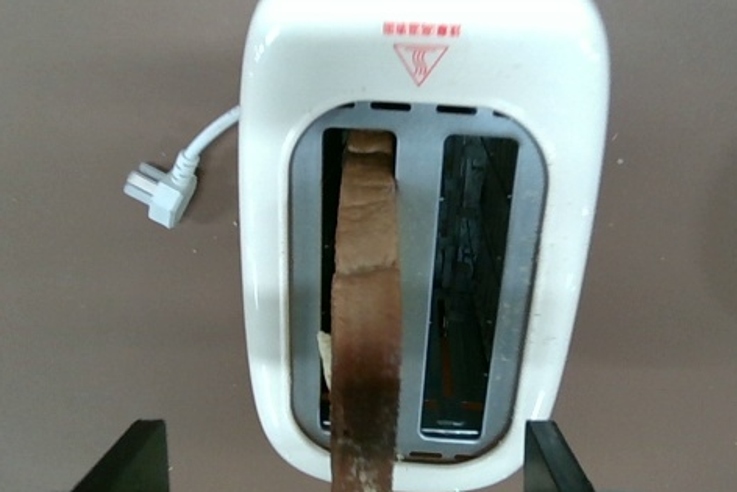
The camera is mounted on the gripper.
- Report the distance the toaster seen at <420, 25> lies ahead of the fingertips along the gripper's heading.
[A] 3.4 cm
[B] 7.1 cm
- A
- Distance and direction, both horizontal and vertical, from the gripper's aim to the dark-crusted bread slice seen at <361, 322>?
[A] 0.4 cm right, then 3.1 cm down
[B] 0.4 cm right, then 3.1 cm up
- B
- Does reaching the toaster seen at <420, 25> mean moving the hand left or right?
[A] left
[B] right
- B
